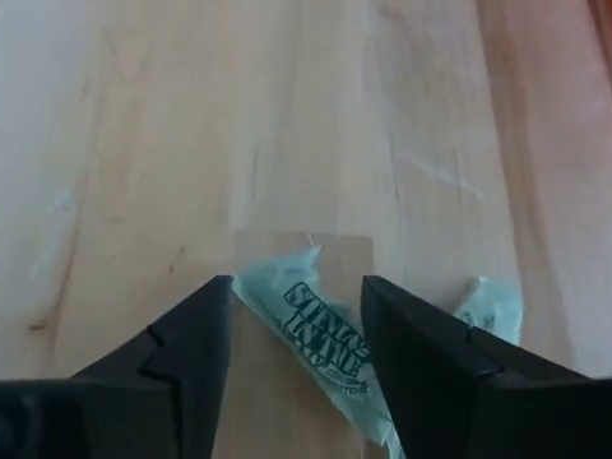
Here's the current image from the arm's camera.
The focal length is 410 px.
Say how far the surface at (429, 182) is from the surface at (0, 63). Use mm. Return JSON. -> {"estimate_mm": 146}
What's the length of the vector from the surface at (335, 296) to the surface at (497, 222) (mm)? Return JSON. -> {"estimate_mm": 55}
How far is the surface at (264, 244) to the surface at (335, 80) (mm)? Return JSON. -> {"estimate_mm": 62}
